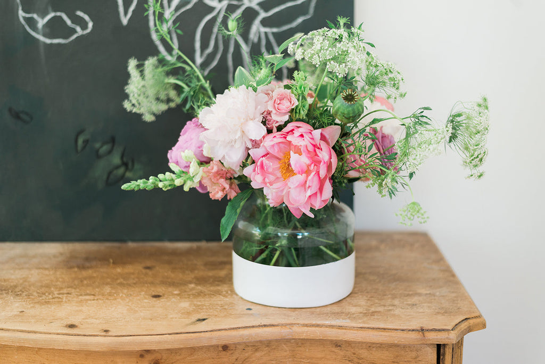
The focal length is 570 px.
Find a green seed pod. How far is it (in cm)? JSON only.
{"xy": [347, 107], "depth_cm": 73.1}
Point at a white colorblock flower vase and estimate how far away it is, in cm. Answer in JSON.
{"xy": [292, 254], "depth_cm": 81.6}
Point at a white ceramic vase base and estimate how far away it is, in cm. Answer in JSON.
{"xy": [294, 282], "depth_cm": 82.0}
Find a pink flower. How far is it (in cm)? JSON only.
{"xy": [296, 167], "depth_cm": 71.4}
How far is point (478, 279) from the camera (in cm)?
112.3
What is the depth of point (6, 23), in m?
1.057
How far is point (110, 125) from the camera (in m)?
1.085
